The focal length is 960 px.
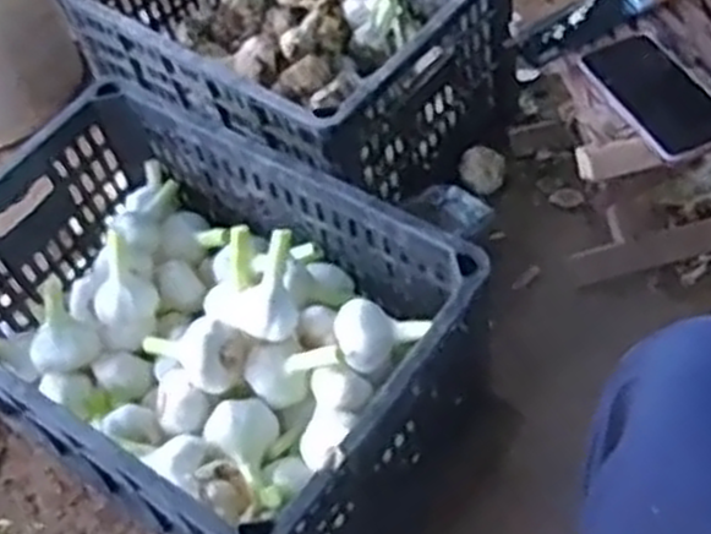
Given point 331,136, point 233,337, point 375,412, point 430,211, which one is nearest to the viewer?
point 375,412

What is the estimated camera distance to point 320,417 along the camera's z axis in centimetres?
79.8

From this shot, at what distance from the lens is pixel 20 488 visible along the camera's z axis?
0.965 metres

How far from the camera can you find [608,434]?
0.449m

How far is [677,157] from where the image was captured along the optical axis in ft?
2.693

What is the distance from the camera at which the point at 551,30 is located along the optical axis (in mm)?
955

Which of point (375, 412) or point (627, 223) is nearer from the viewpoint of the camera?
point (375, 412)

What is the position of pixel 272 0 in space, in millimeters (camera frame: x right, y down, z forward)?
(-99, -317, 1143)

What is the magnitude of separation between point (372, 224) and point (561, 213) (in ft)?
1.008

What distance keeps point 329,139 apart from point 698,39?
0.379m

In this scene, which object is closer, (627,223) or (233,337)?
(233,337)

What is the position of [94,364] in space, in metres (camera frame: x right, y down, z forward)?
(-0.246, 0.092, 0.901)

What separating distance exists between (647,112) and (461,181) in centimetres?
25.4

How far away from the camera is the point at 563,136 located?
3.618ft

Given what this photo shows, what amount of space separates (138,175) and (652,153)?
0.515 meters

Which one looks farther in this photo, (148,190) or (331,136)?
(148,190)

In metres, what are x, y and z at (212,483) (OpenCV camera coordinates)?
(-0.115, 0.173, 0.766)

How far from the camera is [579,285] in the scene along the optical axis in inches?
38.90

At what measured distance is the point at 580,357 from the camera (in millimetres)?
950

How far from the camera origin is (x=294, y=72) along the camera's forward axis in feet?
3.528

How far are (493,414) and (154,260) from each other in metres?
0.371

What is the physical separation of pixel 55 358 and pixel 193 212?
21.4 cm

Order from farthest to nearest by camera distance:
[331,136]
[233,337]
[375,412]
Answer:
[331,136] > [233,337] > [375,412]
